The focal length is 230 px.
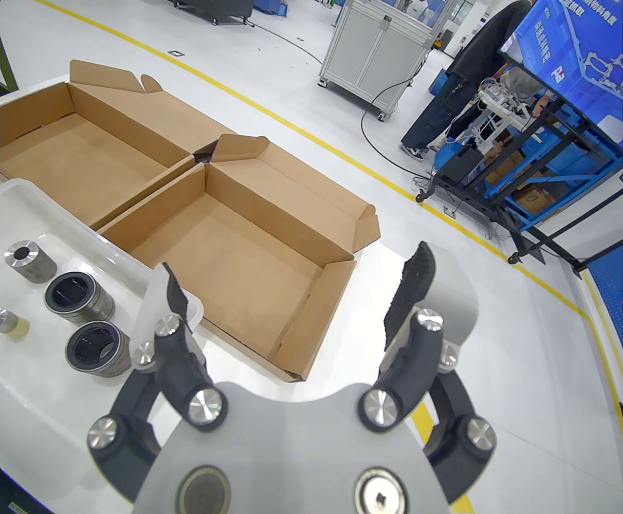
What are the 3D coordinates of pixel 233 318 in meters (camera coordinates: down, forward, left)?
(0.107, 0.356, 0.107)

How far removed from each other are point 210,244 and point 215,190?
115mm

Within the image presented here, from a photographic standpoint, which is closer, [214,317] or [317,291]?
[214,317]

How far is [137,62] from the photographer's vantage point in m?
1.76

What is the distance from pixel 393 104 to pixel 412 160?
76.4cm

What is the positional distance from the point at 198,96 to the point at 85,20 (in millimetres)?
1598

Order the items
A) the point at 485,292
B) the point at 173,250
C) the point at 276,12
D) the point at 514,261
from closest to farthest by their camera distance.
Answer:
the point at 173,250, the point at 485,292, the point at 514,261, the point at 276,12

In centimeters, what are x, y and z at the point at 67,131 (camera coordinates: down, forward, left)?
(-23.5, 43.6, 47.2)

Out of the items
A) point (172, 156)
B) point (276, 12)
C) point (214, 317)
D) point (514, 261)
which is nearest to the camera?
point (214, 317)

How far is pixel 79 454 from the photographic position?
0.23m

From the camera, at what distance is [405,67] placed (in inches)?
93.72

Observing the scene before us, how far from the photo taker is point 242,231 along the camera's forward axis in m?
0.45

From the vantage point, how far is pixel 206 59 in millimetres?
2184

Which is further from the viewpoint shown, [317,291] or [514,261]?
[514,261]

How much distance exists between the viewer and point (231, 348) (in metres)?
0.33

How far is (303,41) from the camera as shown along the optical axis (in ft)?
12.65

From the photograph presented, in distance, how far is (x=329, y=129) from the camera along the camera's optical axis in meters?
2.21

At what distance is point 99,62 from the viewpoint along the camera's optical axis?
1.60m

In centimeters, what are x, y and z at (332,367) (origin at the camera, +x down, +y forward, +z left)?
(18.8, 36.5, -4.6)

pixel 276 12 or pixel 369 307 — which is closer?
pixel 369 307

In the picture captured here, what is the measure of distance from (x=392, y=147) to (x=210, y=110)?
1.82 meters

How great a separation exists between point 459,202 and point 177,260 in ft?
8.88

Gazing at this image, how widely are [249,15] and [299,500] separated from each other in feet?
16.80
